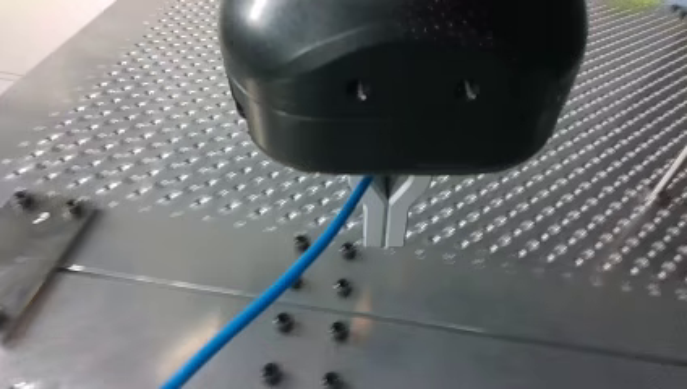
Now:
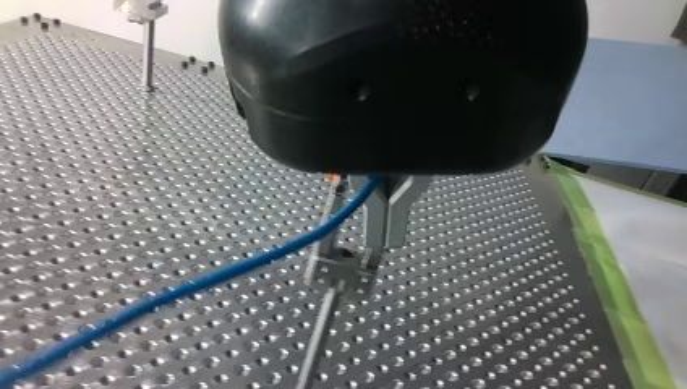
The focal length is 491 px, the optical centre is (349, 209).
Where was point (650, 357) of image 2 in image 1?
out of view
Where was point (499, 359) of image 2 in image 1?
out of view
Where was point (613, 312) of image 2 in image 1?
out of view
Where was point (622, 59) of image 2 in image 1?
out of view
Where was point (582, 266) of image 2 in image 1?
out of view
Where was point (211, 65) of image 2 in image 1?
out of view
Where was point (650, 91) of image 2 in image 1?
out of view
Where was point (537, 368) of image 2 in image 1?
out of view
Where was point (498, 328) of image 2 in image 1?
out of view
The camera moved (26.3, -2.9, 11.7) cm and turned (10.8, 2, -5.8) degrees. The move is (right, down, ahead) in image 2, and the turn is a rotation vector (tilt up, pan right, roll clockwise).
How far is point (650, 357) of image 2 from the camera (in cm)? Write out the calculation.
Same point in image 1: out of view, so can't triangulate
Depth ≈ 42.2 cm
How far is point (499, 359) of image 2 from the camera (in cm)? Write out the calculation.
Same point in image 1: out of view, so can't triangulate
Depth ≈ 37.4 cm
